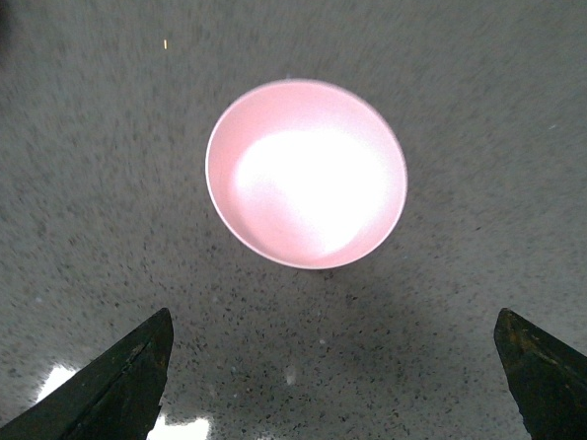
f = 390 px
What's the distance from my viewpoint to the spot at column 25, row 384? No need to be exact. I'd say 21 centimeters.
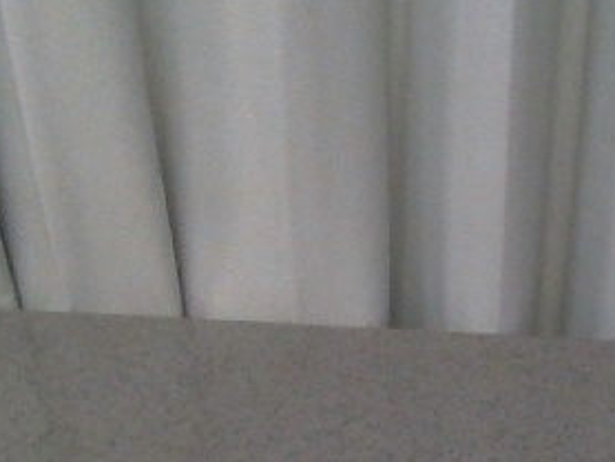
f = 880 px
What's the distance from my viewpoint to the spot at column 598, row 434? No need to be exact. I'd say 57 centimeters.
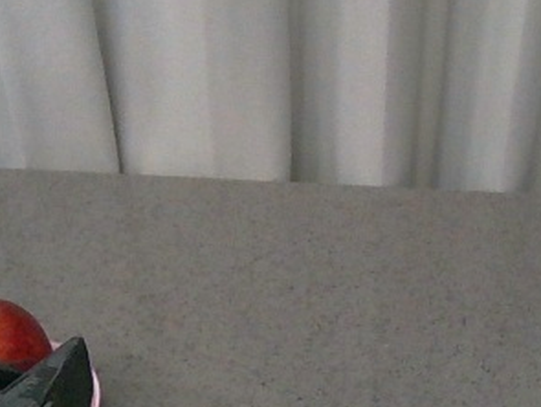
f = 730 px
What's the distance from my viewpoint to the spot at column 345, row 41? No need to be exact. I'd say 67 centimeters.
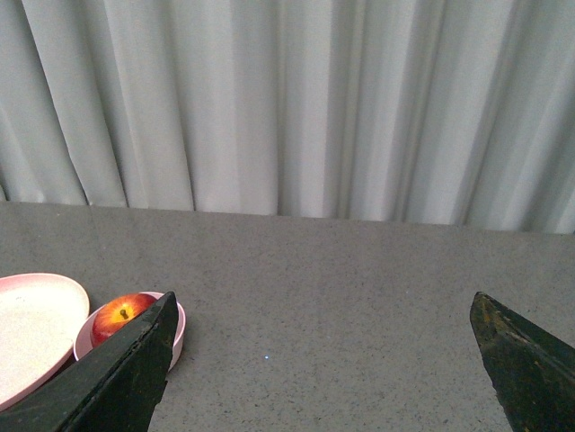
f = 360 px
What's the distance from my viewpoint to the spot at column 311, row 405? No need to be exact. I'd say 38 centimeters.
